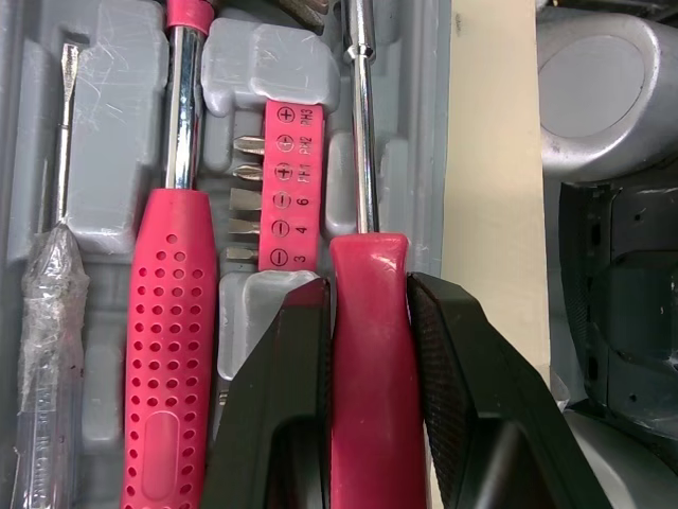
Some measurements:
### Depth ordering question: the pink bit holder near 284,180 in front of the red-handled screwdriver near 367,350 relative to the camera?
no

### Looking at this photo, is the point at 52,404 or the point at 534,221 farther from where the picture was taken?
point at 534,221

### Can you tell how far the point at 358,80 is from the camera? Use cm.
11.8

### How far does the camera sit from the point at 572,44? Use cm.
24.5

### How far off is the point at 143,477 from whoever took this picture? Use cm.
11.4

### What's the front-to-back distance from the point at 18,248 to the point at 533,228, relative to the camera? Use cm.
4.1

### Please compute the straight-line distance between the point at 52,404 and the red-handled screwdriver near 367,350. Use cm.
9.3

